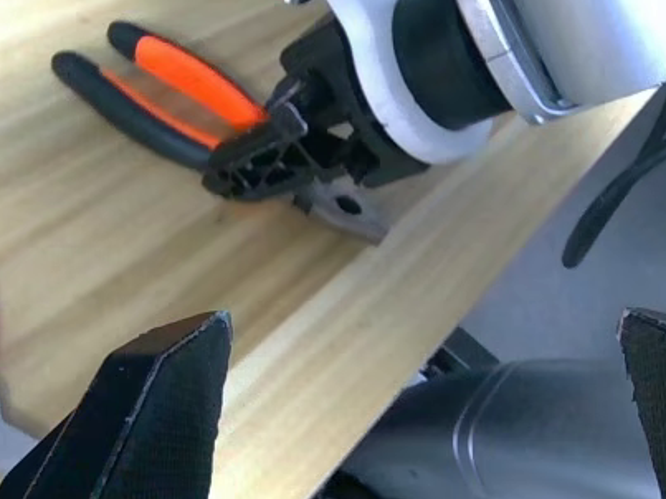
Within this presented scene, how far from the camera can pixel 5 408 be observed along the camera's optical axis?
0.737ft

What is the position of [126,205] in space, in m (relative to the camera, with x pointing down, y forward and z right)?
(-0.018, 0.280, -0.087)

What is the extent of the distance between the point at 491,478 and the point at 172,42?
0.290 metres

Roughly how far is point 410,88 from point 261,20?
0.627 ft

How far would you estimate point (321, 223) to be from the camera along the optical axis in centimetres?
30.7

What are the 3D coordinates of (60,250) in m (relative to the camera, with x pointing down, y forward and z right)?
(0.001, 0.260, -0.107)

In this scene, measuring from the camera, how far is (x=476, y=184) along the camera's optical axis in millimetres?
360

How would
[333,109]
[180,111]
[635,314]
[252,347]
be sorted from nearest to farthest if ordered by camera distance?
[635,314] → [333,109] → [252,347] → [180,111]

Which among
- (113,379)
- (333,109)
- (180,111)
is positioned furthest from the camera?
(180,111)

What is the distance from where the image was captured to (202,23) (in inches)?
13.72

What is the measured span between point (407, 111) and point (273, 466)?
14.0 centimetres

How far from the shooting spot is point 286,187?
0.263 metres

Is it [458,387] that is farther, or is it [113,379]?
[458,387]

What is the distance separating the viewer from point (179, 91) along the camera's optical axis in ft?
1.043

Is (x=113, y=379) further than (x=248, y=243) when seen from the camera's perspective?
No

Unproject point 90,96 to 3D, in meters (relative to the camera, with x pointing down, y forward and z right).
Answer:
(-0.066, 0.289, -0.105)

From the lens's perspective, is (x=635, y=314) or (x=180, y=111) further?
(x=180, y=111)

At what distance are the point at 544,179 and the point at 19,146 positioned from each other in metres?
0.276

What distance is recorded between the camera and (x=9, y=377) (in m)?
0.230

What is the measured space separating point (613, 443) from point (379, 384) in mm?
126

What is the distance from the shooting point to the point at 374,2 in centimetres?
19.6

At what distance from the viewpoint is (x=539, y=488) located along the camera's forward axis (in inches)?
13.02

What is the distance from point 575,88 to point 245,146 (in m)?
0.131
